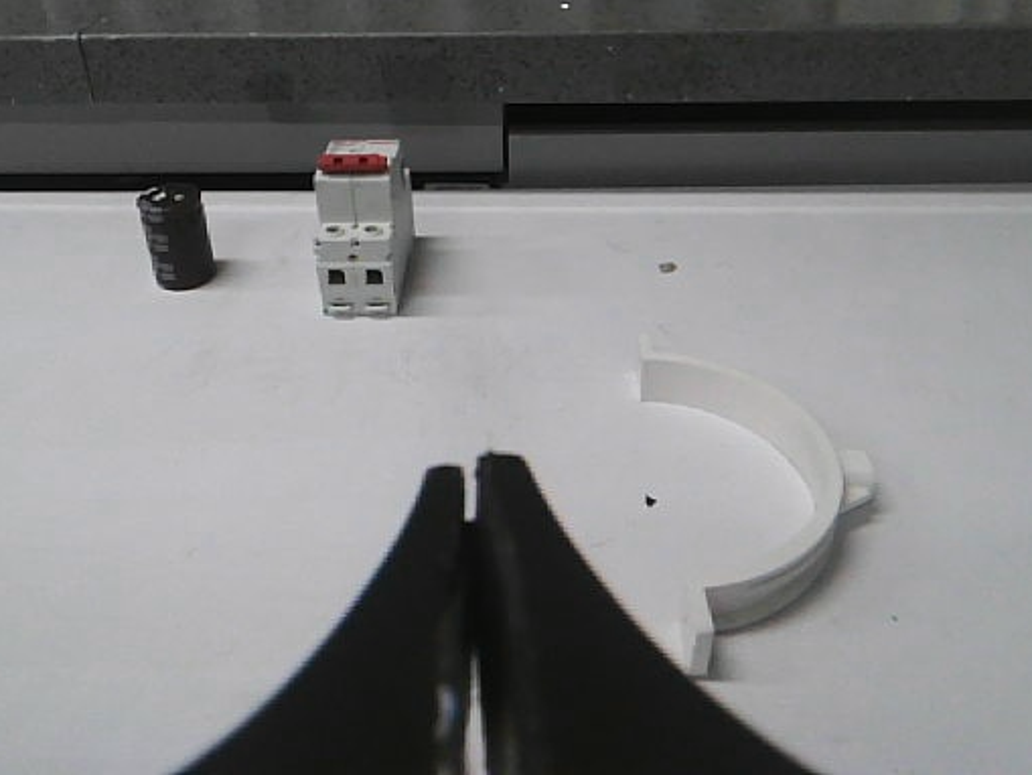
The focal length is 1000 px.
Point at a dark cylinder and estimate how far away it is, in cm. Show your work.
Position in the image: (173, 212)
Edge pixels: (165, 186), (190, 288)
Size in pixels = sqrt((190 - 165)^2 + (288 - 186)^2) = 105 px
Actual size ≈ 5.2 cm
Depth = focal length * actual size / size in pixels = 1000 * 5.2 / 105 = 49.5 cm
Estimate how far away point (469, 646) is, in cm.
8.4
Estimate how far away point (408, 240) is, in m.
0.504
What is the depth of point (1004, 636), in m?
0.302
